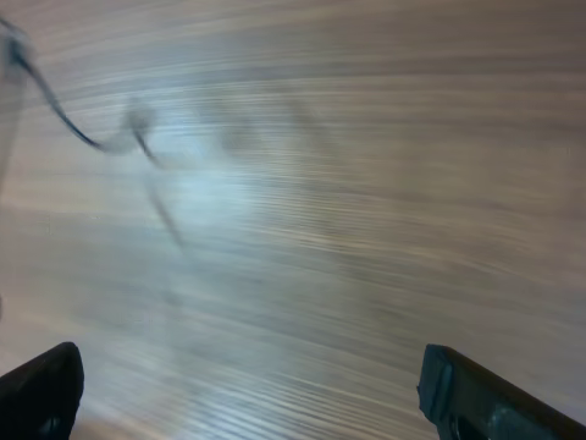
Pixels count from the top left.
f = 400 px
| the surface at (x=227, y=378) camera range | 386 millimetres |
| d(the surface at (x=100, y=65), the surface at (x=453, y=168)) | 408 millimetres |
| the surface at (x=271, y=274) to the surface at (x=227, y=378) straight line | 115 millimetres |
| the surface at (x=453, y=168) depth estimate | 317 millimetres |
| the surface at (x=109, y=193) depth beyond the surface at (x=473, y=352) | 136 millimetres |
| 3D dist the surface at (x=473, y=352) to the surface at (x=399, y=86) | 216 millimetres |
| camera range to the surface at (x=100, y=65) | 456 millimetres |
